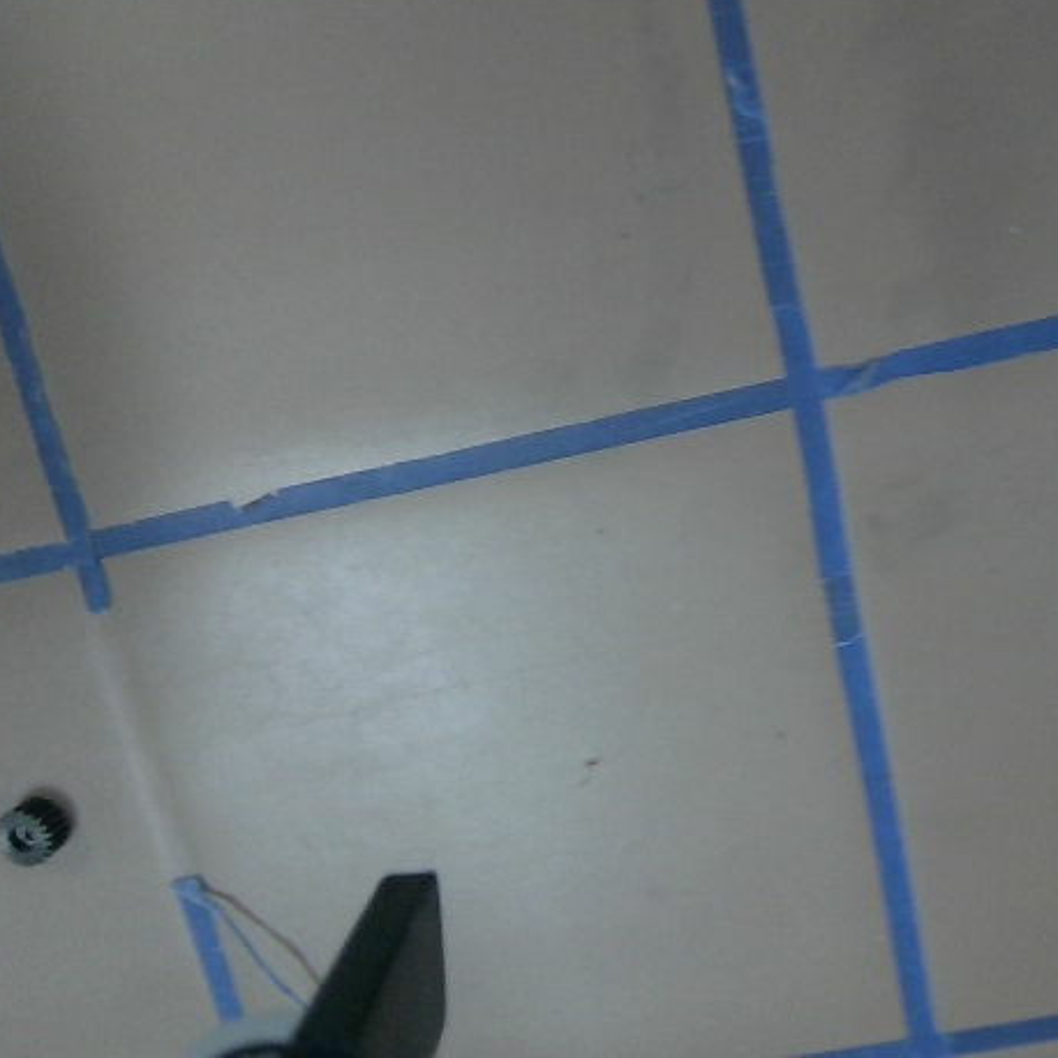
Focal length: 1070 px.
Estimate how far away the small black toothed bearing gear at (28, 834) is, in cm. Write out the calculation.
Real size ≈ 2.5 cm
Edge pixels: (6, 857), (59, 804)
Size in pixels = √((59 − 6)² + (857 − 804)²) = 75 px
Depth = focal length × real size / size in pixels = 1070 × 2.5 / 75 = 35.7 cm
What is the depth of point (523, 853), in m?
0.377
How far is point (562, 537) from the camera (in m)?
0.353
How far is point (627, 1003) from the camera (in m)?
0.388
